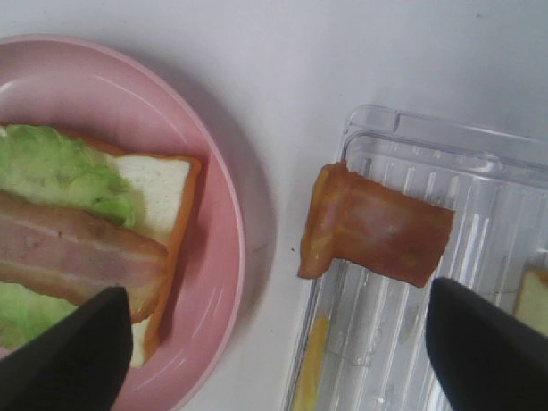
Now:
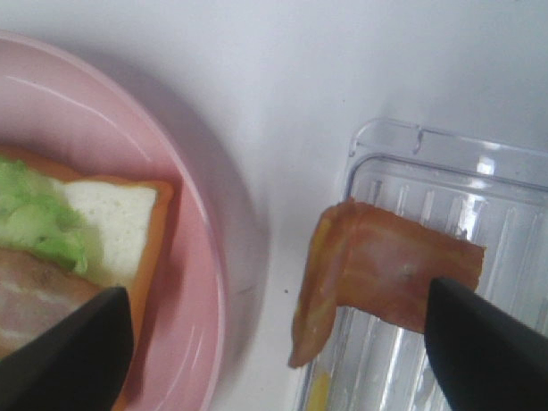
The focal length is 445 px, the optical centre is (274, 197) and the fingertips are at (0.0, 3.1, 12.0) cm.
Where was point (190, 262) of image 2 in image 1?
[214, 224]
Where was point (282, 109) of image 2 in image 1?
[290, 99]
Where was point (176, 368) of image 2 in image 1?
[200, 313]
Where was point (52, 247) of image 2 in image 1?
[105, 206]
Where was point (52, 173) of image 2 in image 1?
[105, 149]
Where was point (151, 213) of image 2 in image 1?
[185, 181]
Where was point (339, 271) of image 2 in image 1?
[335, 220]
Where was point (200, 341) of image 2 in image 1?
[222, 287]
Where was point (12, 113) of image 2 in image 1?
[70, 101]
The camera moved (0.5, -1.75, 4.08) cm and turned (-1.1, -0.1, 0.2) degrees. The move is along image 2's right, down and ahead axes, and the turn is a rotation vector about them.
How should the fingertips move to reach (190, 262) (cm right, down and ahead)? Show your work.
Match in image 1: (214, 224)
Lens distortion: small
Without the rotation = (214, 224) rotated by (1.1, 0.1, -0.2) degrees = (215, 216)
Shift in y = 216 - 262 = -46 px
Pixels from centre = 216 - 197 = 19 px
Depth = (focal length * move down - pixels from centre * move ahead) / shift = (445 * (-1.75) - 19 * 4.08) / (-46) = (-778.75 - 77.52) / (-46) = -856.27 / (-46) = 18.6 cm
Right of the camera = (x - centre x) * depth / focal length = (190 - 274) * 18.6 / 445 = -3.5 cm
Down from the camera = (y - centre y) * depth / focal length = (262 - 197) * 18.6 / 445 = 2.7 cm
From the fingertips = (right, down, depth) - fingertips = (-3.5, 2.7, 18.6) - (0.0, 3.1, 12.0) = (-3.5, -0.4, 6.6) cm
Between the fingers? no
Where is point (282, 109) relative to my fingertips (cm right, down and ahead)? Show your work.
Match in image 1: (290, 99)
Lens distortion: small
Without the rotation = (290, 99) rotated by (1.1, 0.1, -0.2) degrees = (290, 90)
Shift in y = 90 - 109 = -19 px
Pixels from centre = 90 - 197 = -107 px
Depth = (focal length * move down - pixels from centre * move ahead) / shift = (445 * (-1.75) - (-107) * 4.08) / (-19) = (-778.75 - (-436.56)) / (-19) = -342.19 / (-19) = 18.0 cm
Right of the camera = (x - centre x) * depth / focal length = (282 - 274) * 18.0 / 445 = 0.3 cm
Down from the camera = (y - centre y) * depth / focal length = (109 - 197) * 18.0 / 445 = -3.6 cm
From the fingertips = (right, down, depth) - fingertips = (0.3, -3.6, 18.0) - (0.0, 3.1, 12.0) = (0.3, -6.7, 6.0) cm
Between the fingers? no
